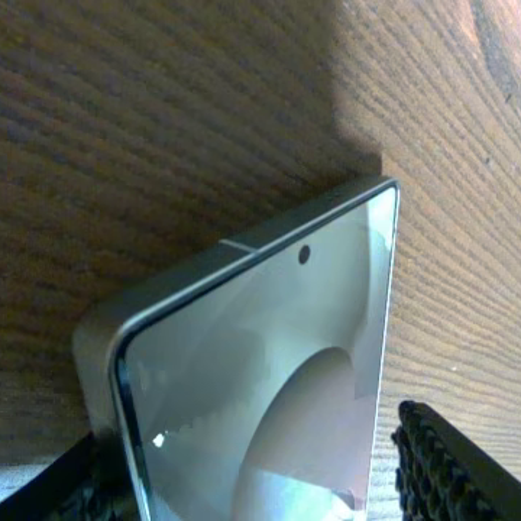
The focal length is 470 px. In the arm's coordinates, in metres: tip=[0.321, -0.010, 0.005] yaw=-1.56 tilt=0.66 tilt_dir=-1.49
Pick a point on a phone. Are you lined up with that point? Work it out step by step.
Phone: pixel (229, 353)
Spot straight below the gripper: (273, 418)
Offset right in the image ≈ -0.010 m
Offset up in the image ≈ 0.021 m
Image right, in the arm's axes = (cos(yaw), sin(yaw)) = (cos(-1.56), sin(-1.56)) = (0.011, -1.000)
Image up, in the arm's axes = (-sin(yaw), cos(yaw)) = (1.000, 0.011)
Move = offset right × image right + offset up × image up = -0.010 × (0.011, -1.000) + 0.021 × (1.000, 0.011) = (0.021, 0.010) m
New position = tip + move = (0.321, -0.010) + (0.021, 0.010) = (0.342, 0.000) m
Length of the move = √(0.021² + 0.010²) = 0.023 m
Lined up (within 0.02 m)? 0.023 ≥ 0.02, so no
